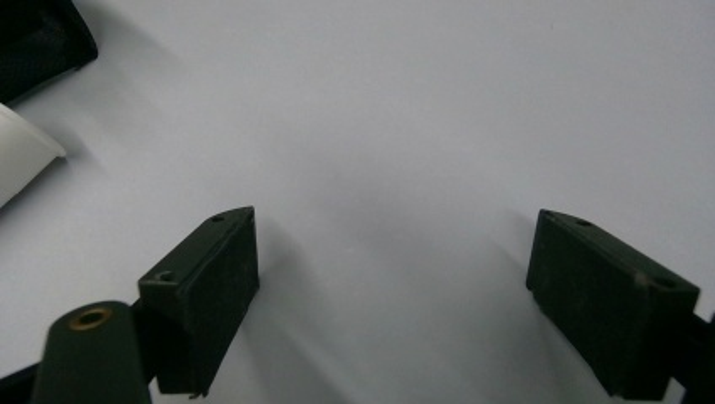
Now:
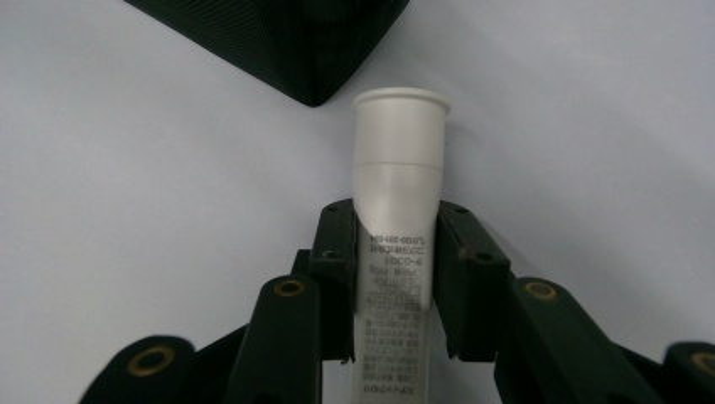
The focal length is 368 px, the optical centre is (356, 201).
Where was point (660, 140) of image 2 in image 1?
[259, 165]
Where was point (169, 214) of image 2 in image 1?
out of view
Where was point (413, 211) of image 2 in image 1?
out of view
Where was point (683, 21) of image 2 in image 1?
[297, 84]
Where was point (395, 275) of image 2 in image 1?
out of view
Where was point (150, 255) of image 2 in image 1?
out of view
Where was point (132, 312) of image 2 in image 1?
out of view
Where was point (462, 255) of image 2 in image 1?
on the gripper
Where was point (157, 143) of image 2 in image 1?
out of view
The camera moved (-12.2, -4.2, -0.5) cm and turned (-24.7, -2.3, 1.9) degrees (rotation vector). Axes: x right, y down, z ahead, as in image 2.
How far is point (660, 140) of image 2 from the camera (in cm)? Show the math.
Match in image 1: (259, 165)
Lens distortion: small
With the camera's turn undone = (259, 165) rotated by (24.7, 2.3, -1.9) degrees = (257, -9)
Parallax in x = 257 − 660 = -403 px
Pixels from centre = 257 − 356 = -99 px
Depth = (focal length × move right − pixels from centre × move ahead) ÷ parallax = (368 × (-12.2) − (-99) × (-0.5)) ÷ (-403) = (-4489.6 − 49.5) ÷ (-403) = -4539.1 ÷ (-403) = 11.3 cm
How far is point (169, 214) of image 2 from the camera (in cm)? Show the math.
Match in image 1: out of view, so can't triangulate
Depth by eye ≈ 11.7 cm
